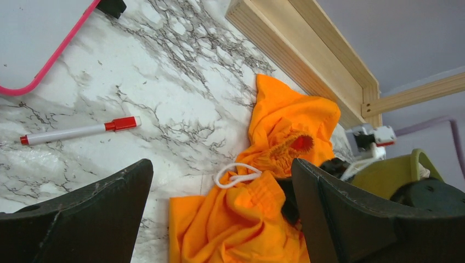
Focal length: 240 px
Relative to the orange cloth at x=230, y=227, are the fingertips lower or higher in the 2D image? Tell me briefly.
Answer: The fingertips are higher in the 2D image.
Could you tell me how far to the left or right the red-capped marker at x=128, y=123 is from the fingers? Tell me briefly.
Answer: Around 116 millimeters left.
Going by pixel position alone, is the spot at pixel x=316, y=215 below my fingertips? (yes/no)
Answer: Yes.
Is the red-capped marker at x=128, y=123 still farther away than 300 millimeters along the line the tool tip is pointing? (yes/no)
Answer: No
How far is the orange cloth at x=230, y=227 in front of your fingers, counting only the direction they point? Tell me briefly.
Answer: 14 millimeters more.
